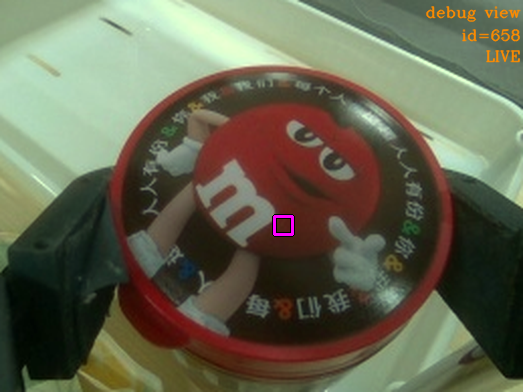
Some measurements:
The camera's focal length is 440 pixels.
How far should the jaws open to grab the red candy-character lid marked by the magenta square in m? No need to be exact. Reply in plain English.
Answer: The red candy-character lid marked by the magenta square: about 0.06m.
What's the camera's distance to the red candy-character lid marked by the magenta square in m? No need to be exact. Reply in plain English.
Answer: 0.08m or so.
